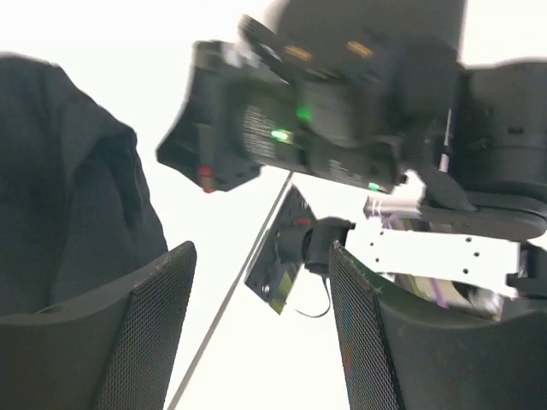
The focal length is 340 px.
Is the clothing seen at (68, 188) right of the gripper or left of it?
left
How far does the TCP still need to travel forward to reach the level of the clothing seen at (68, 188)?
12.6 cm
